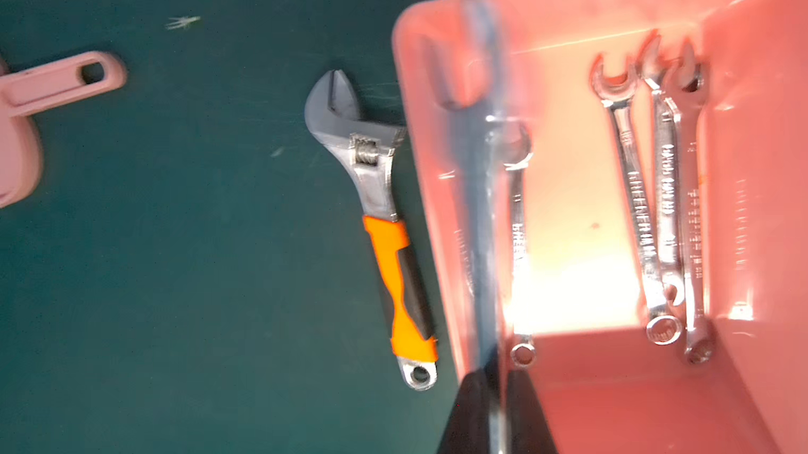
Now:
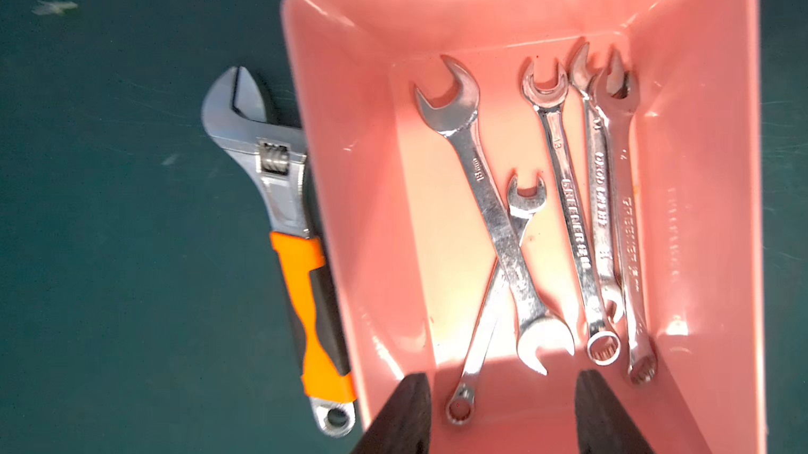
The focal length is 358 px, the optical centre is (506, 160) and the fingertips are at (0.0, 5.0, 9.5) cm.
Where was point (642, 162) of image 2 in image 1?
[710, 153]
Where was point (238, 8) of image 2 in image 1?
[331, 15]
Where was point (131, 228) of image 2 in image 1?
[249, 209]
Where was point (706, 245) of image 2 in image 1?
[777, 241]
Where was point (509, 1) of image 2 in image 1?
[589, 8]
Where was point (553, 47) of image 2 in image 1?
[624, 41]
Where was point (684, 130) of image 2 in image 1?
[759, 123]
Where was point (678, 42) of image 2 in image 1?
[759, 36]
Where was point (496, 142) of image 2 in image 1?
[564, 135]
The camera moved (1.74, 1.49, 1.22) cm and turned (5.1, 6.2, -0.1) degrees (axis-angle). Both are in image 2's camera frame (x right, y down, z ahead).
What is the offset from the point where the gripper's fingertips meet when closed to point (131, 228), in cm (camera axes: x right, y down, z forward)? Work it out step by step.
In image 1: (249, 209)
Lens distortion: small
With the camera's turn undone = (249, 209) rotated by (-5.1, -6.2, 0.1) degrees = (180, 248)
Disparity in x = 180 - 131 = 49 px
Pixels from centre = 180 - 506 = -326 px
Depth = (focal length * move right - pixels from centre * move ahead) / disparity = (358 * 1.74 - (-326) * 1.22) / 49 = (622.92 - (-397.72)) / 49 = 1020.64 / 49 = 20.8 cm
Right of the camera ≈ -21.8 cm
Down from the camera ≈ 3.6 cm
Offset = (right, down, depth) - fingertips = (-21.8, 3.6, 20.8) - (0.0, 5.0, 9.5) = (-21.8, -1.4, 11.3) cm
Between the fingers? no
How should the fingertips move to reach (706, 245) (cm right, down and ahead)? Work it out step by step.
In image 1: (777, 241)
Lens distortion: small
With the camera's turn undone = (777, 241) rotated by (-5.1, -6.2, 0.1) degrees = (726, 269)
Disparity in y = 269 - 245 = 24 px
Pixels from centre = 269 - 160 = 109 px
Depth = (focal length * move down - pixels from centre * move ahead) / disparity = (358 * 1.49 - 109 * 1.22) / 24 = (533.42 - 132.98) / 24 = 400.44 / 24 = 16.7 cm
Right of the camera ≈ 9.4 cm
Down from the camera ≈ 3.7 cm
Offset = (right, down, depth) - fingertips = (9.4, 3.7, 16.7) - (0.0, 5.0, 9.5) = (9.4, -1.3, 7.2) cm
Between the fingers? no
